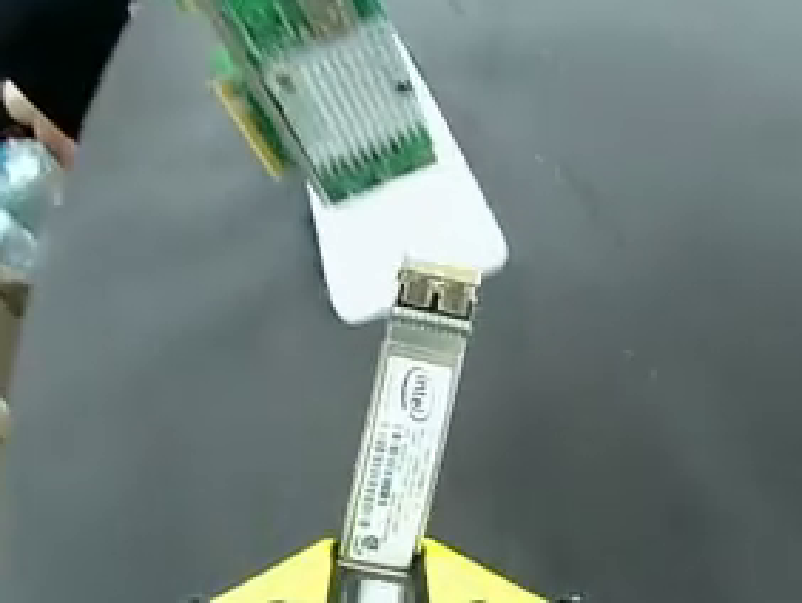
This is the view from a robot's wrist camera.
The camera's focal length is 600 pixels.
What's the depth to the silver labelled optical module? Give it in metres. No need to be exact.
roughly 0.10 m
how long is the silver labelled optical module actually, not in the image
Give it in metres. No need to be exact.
roughly 0.05 m
